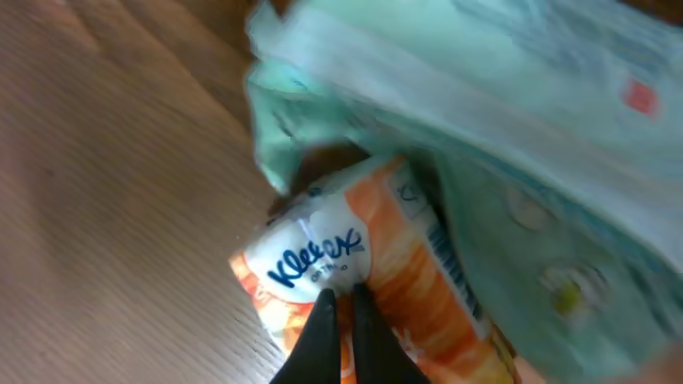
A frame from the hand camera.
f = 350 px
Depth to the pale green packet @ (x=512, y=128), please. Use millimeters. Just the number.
85
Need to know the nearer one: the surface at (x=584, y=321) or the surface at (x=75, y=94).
surface at (x=584, y=321)
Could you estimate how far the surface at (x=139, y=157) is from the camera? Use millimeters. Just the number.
126
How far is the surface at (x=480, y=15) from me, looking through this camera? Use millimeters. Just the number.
85
